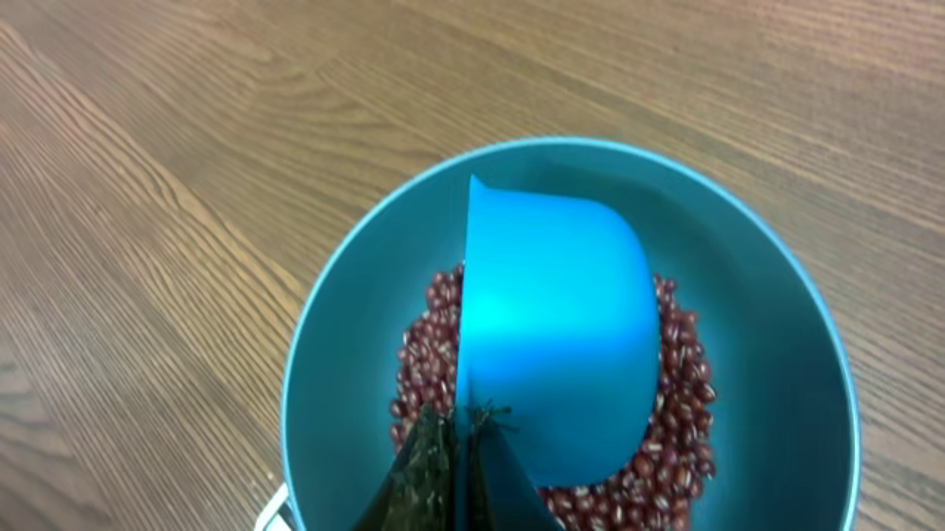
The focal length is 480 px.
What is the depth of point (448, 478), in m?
0.07
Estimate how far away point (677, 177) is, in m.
0.16
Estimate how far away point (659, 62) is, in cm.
29.6
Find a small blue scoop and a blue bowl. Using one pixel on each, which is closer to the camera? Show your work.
Small blue scoop: pixel (558, 325), depth ≈ 9.9 cm
Blue bowl: pixel (786, 428), depth ≈ 14.6 cm
Depths: 9.9 < 14.6
Answer: small blue scoop
